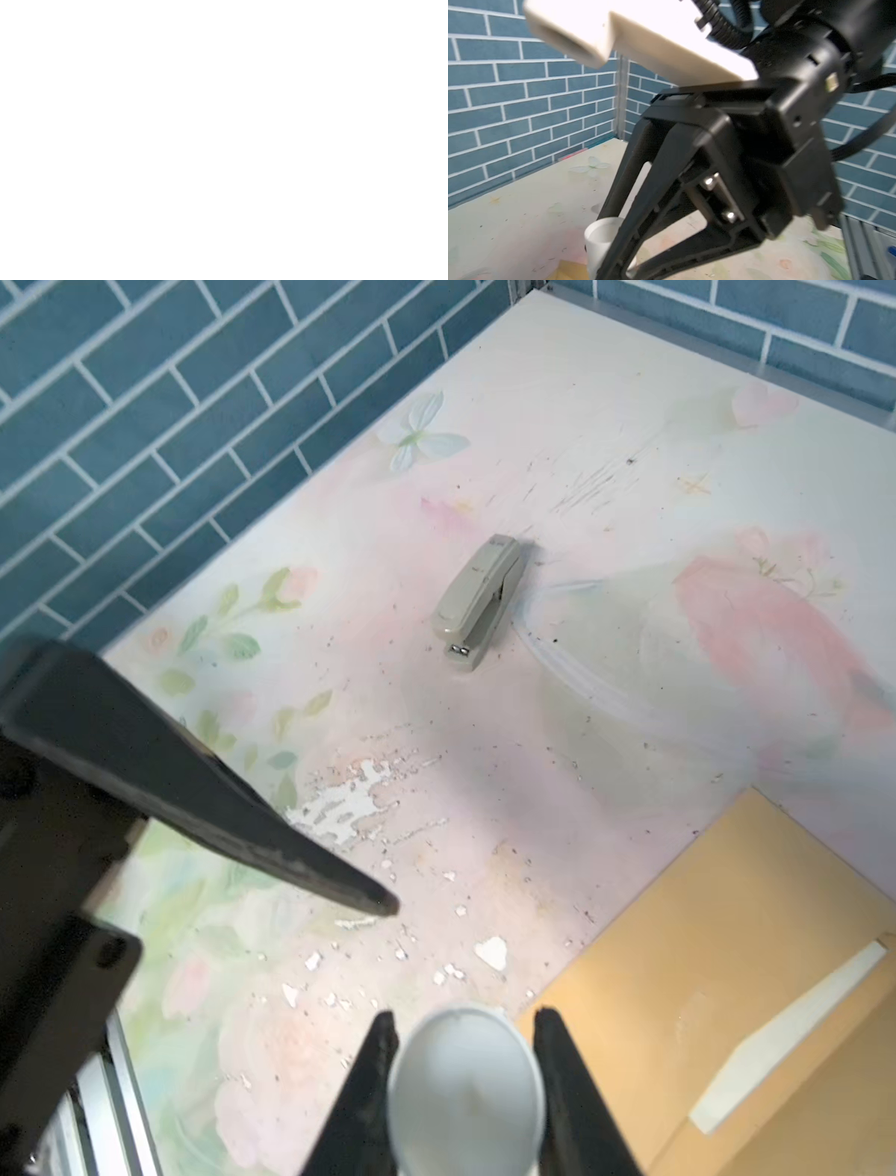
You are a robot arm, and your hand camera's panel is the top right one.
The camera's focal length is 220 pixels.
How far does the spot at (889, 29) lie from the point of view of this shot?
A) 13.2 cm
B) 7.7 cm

A

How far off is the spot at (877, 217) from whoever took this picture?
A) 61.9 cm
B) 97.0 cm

A

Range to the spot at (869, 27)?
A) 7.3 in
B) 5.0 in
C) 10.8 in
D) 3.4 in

B

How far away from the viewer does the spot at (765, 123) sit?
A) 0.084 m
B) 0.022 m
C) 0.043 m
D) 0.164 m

A

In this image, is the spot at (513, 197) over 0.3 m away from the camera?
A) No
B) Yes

B

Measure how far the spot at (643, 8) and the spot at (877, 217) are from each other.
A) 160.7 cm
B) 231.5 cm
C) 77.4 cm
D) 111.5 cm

C

